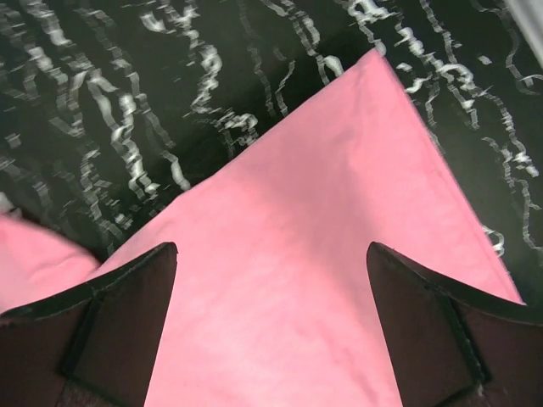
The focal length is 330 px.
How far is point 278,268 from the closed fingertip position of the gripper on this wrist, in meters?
0.218

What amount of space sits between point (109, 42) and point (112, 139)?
10.2cm

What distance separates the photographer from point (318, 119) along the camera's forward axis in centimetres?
32.8

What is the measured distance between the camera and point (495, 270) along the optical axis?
321 mm

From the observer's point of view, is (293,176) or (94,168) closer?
(293,176)

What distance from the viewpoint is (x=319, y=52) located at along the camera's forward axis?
0.318 m

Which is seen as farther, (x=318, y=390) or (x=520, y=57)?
(x=318, y=390)

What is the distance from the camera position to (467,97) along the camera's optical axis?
0.994 ft

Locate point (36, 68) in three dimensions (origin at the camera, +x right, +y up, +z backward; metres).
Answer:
(-0.269, 0.157, -0.371)

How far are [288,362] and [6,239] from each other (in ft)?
1.259

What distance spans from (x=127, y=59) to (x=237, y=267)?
9.98 inches

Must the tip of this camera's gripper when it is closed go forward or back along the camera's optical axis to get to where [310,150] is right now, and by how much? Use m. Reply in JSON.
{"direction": "forward", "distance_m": 0.186}

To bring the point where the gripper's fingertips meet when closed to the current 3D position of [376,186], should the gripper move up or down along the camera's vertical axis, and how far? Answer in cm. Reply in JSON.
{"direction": "up", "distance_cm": 4.0}

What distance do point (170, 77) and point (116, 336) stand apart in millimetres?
314

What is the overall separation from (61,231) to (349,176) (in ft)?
1.142

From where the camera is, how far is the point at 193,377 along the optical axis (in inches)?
15.96

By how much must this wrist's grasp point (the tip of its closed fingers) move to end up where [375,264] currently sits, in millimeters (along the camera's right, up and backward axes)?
(44, -4, 10)

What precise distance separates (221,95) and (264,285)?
20.8 cm

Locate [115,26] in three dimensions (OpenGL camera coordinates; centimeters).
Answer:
(-16.9, 19.1, -34.8)

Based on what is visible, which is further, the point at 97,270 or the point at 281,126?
the point at 97,270

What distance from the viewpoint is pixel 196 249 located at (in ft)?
1.230

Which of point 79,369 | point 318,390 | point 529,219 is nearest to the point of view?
point 79,369

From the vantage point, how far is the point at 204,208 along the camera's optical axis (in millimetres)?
365

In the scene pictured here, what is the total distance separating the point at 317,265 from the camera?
354 millimetres

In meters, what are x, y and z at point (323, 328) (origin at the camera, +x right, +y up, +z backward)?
(0.054, -0.134, -0.365)

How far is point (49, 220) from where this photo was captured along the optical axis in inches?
15.83

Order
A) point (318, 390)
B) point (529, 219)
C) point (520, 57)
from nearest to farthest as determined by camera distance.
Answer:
1. point (520, 57)
2. point (529, 219)
3. point (318, 390)
